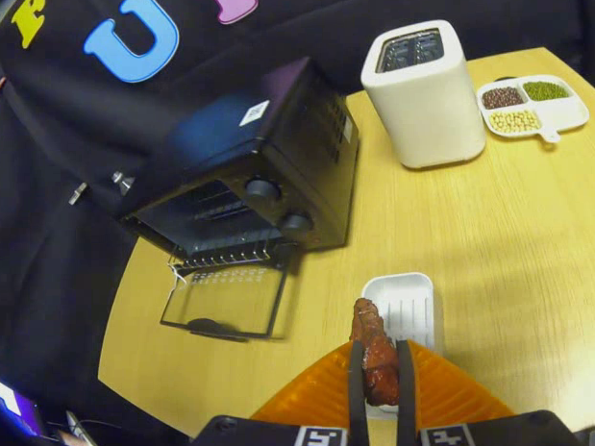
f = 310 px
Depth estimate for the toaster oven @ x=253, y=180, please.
31.1 centimetres

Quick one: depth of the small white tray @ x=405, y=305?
26.5 centimetres

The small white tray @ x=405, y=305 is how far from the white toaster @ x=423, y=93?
25.4 centimetres

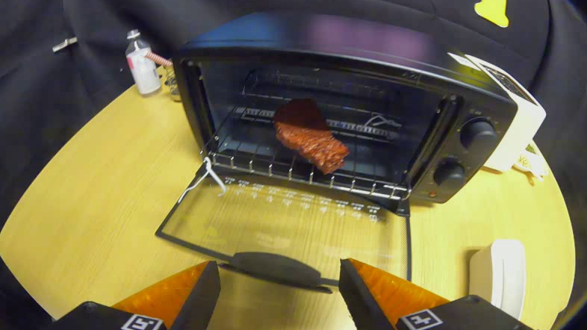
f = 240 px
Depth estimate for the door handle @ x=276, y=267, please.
19.4 centimetres

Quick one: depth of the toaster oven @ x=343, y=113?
34.7 centimetres

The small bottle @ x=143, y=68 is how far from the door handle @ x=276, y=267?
51.1 centimetres

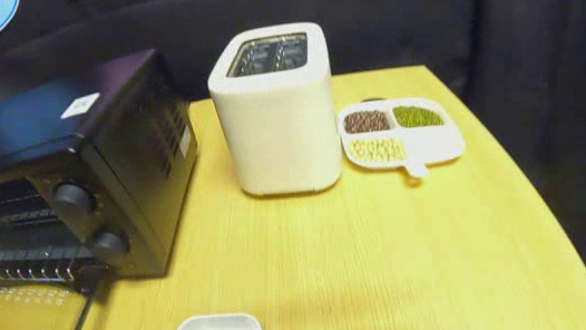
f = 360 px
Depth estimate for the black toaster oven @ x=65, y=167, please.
24.7 centimetres

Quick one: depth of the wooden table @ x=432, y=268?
31.5 centimetres

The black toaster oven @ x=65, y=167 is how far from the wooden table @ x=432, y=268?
33.8 centimetres

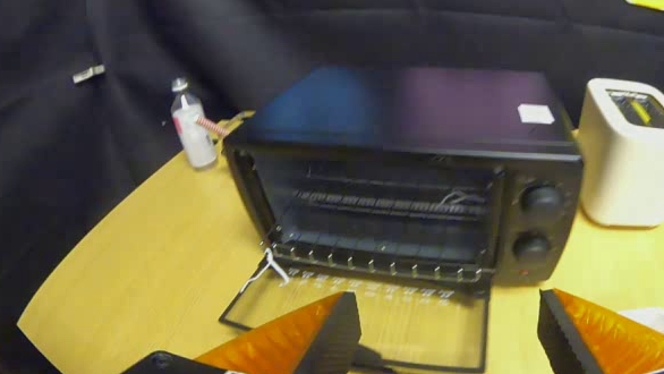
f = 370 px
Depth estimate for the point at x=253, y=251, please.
49.3 centimetres

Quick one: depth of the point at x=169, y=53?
86.9 centimetres

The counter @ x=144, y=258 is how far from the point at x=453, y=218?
45.7 centimetres

